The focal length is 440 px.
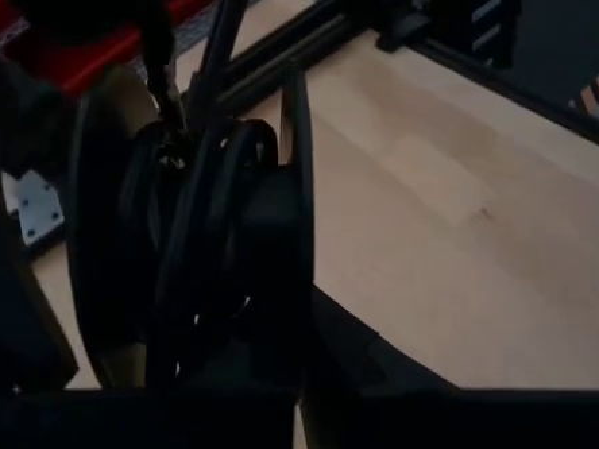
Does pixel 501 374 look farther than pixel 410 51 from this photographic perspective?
No

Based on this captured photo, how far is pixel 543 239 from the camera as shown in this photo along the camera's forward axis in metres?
0.311

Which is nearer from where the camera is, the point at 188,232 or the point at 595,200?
the point at 188,232

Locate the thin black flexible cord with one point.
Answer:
[194,215]

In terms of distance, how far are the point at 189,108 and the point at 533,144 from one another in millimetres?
318

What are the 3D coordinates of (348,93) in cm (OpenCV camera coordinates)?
(4.9, -13.3, 44.9)

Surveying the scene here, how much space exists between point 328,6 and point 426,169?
0.849 ft

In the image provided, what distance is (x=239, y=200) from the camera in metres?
0.084

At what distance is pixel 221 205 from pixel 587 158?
34.2 cm

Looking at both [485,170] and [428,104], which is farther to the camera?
[428,104]

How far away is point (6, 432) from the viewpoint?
3.4 cm

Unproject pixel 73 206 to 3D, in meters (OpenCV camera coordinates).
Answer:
(-0.042, -0.003, 0.077)

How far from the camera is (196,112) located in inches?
17.82

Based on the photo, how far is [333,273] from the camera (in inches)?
13.42

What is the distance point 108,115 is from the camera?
0.087 m

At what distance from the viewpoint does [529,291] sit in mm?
294

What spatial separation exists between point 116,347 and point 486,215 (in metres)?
0.304

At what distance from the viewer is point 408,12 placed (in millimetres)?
480
